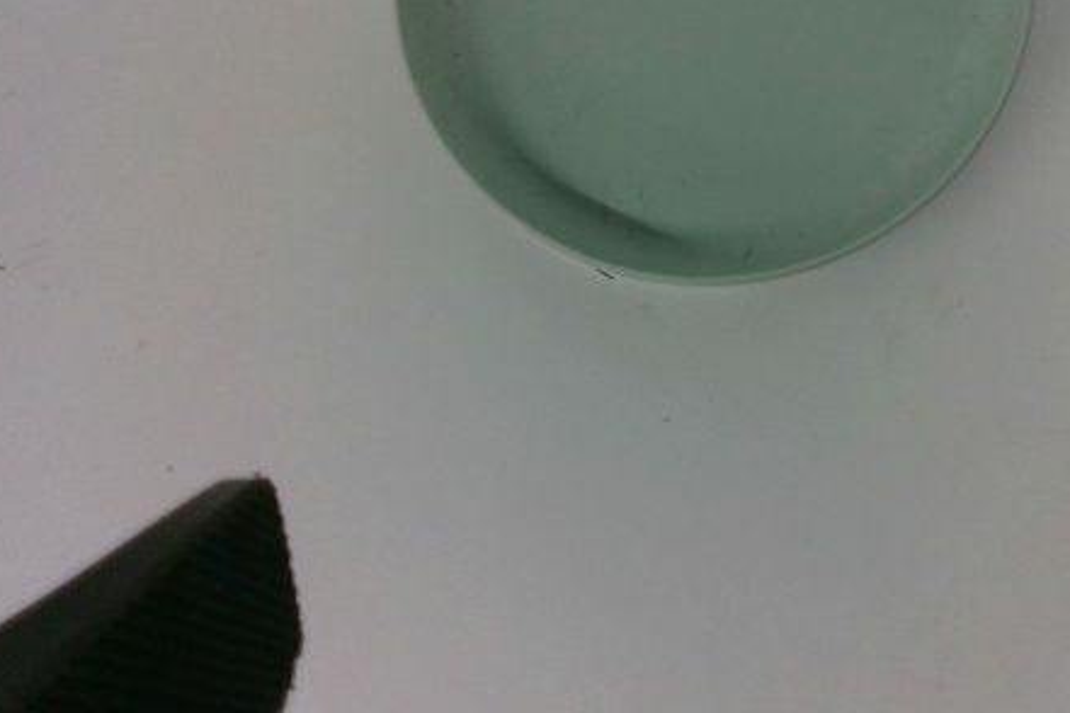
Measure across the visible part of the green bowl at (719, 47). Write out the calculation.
Real span ≈ 17.8 cm
Opposite edges: (406, 61), (1020, 61)
Apparent span = 1020 − 406 = 614 px
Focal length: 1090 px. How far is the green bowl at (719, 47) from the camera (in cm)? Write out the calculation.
Distance = focal length × real span ÷ apparent span = 1090 × 17.8 ÷ 614 = 31.6 cm
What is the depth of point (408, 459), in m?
0.31
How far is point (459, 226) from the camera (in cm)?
32.3
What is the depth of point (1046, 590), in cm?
29.3
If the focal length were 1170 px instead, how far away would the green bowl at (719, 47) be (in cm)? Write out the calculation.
Distance = focal length × real span ÷ apparent span = 1170 × 17.8 ÷ 614 = 33.9 cm
